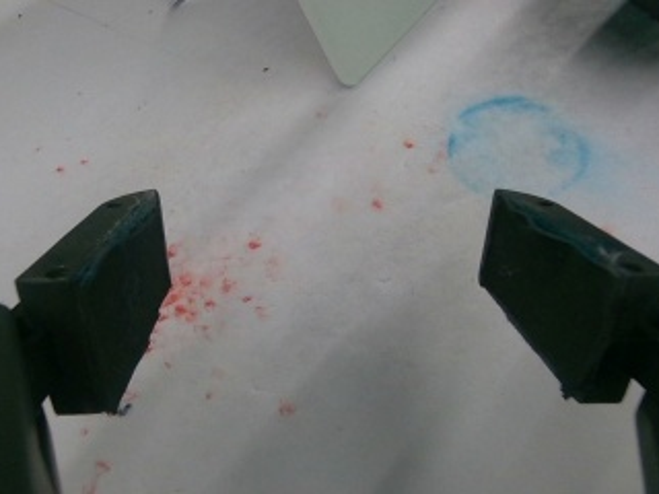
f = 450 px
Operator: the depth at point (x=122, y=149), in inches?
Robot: 7.6 in
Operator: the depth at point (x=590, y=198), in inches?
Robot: 5.7 in
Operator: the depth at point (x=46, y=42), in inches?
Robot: 9.9 in
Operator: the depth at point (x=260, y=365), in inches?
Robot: 5.3 in
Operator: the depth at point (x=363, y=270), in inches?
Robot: 5.7 in
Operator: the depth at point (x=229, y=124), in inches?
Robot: 7.5 in
